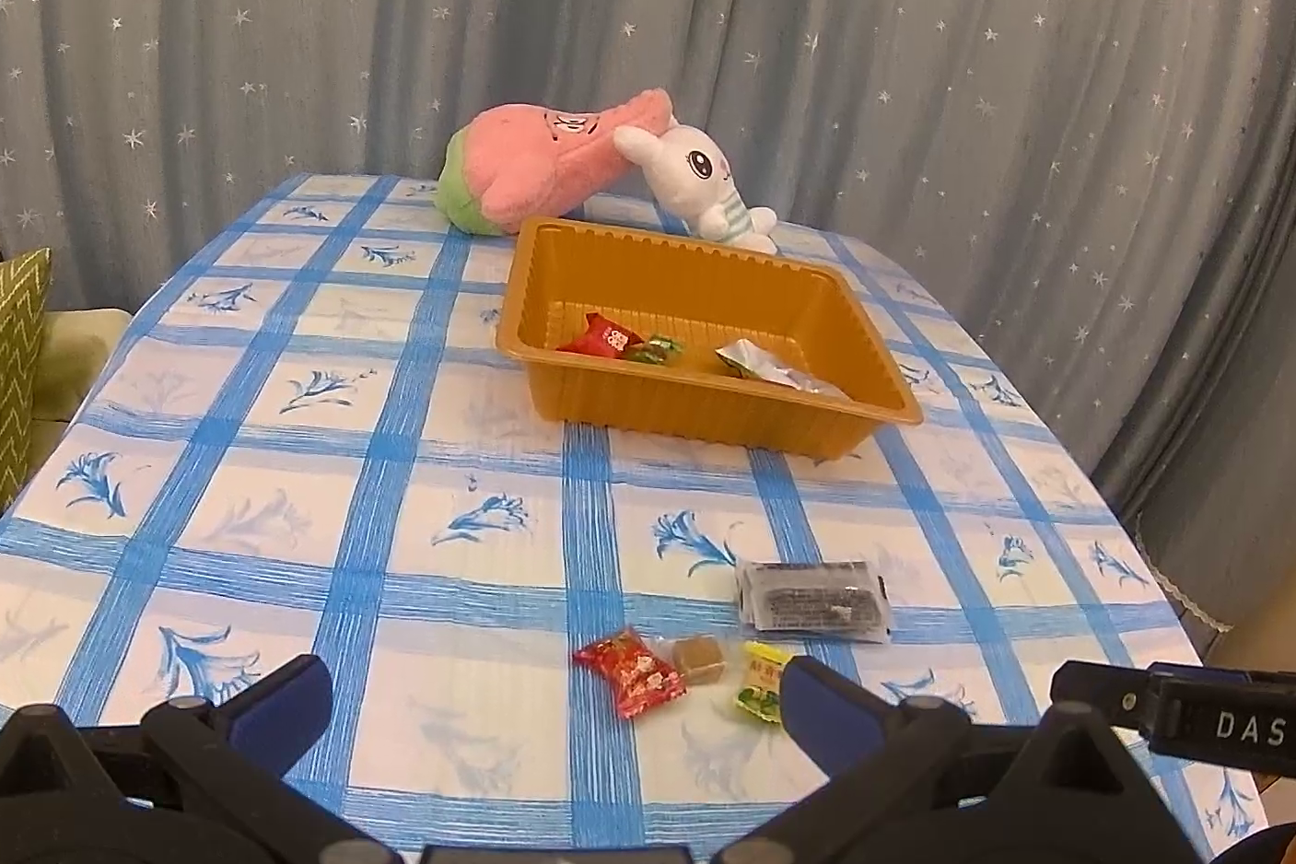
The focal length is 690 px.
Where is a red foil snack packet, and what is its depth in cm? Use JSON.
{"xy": [639, 678], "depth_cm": 28.0}
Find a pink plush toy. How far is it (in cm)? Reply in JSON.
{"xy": [521, 158], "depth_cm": 57.9}
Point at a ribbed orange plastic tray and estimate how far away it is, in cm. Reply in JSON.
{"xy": [706, 296], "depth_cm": 54.1}
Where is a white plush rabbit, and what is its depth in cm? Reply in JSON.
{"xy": [685, 171], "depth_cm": 57.4}
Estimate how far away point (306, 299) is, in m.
0.512
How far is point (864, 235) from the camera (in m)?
0.904
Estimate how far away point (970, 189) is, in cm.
81.6
